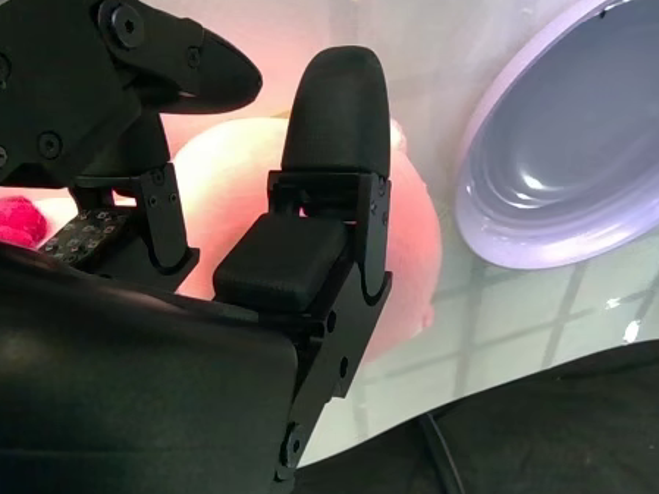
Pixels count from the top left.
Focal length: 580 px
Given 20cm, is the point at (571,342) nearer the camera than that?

No.

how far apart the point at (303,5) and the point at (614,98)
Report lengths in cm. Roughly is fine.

They're about 19cm apart.

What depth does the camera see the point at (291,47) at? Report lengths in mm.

About 242mm from the camera.

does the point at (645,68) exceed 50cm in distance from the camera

No.

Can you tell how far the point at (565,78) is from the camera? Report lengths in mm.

About 295mm.

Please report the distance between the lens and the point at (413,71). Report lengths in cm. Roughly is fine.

Approximately 27cm.

